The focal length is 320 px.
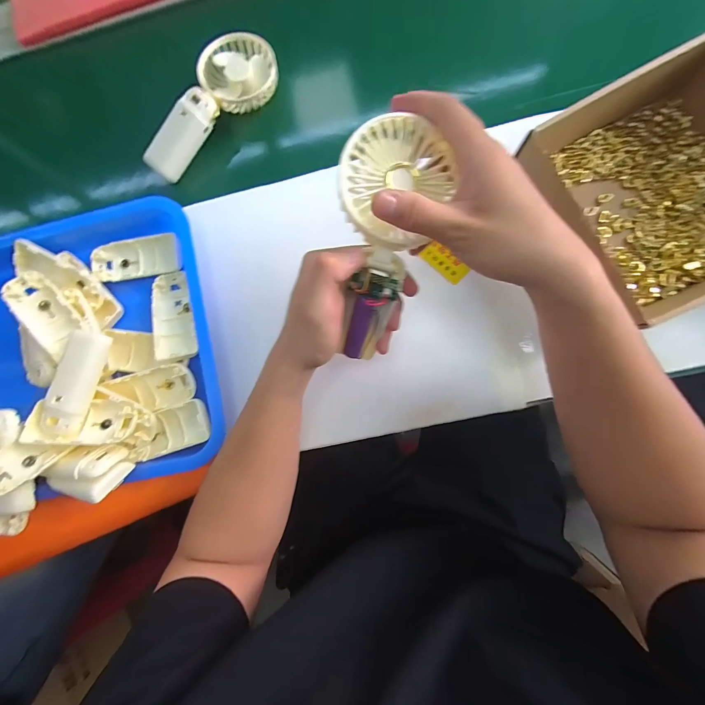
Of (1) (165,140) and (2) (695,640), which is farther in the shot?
(1) (165,140)

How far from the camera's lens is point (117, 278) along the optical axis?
0.378 metres

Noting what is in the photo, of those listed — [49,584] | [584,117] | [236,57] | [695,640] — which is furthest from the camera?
[49,584]

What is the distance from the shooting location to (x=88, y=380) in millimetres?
322

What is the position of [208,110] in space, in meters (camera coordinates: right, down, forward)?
(-0.165, -0.278, 0.365)

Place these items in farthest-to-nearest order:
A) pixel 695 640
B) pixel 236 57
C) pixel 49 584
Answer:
pixel 49 584 → pixel 236 57 → pixel 695 640

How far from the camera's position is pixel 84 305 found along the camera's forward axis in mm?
352

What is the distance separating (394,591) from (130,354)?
0.375 meters

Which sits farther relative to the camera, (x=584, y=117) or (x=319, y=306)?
(x=584, y=117)

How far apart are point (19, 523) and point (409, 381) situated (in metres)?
0.441

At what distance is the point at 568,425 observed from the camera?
27.7 cm

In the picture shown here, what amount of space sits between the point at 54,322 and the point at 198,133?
0.269 metres

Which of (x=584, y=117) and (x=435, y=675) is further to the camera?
(x=584, y=117)

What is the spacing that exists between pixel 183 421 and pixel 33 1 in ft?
1.950

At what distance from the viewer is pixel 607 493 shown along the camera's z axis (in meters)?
0.261

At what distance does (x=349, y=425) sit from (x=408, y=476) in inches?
6.88

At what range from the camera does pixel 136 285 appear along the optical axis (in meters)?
0.404

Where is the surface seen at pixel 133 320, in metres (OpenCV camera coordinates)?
(-0.275, -0.040, 0.400)

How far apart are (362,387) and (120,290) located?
319 millimetres

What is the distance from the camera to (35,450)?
32.6cm

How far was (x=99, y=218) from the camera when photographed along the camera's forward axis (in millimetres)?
379

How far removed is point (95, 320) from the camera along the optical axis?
0.357 m

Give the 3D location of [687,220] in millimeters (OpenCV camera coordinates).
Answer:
(339, -133, 322)
